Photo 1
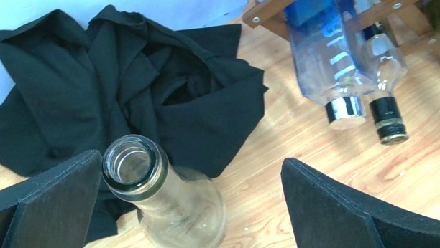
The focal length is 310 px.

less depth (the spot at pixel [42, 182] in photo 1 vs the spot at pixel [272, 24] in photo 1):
The spot at pixel [42, 182] in photo 1
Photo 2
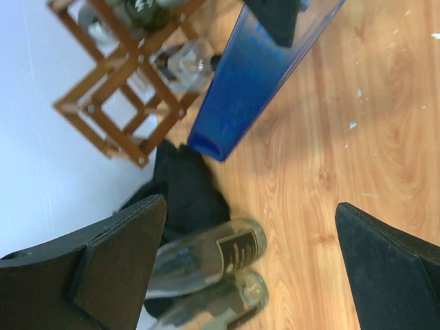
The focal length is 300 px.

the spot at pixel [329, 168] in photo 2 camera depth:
40.6 cm
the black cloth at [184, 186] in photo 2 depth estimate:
54.8 cm
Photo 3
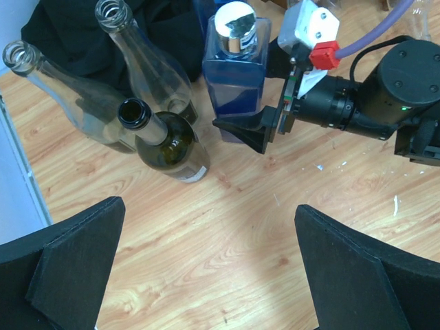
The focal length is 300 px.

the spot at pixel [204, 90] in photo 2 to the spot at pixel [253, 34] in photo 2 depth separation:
26.7 cm
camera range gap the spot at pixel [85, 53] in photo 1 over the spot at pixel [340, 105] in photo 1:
5.9 cm
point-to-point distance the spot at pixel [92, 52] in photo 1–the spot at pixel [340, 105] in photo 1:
28.7 cm
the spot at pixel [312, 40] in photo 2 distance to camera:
21.4 cm
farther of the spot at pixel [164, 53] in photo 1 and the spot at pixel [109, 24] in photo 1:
The spot at pixel [164, 53] in photo 1
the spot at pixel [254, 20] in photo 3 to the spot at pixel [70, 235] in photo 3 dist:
21.4 cm
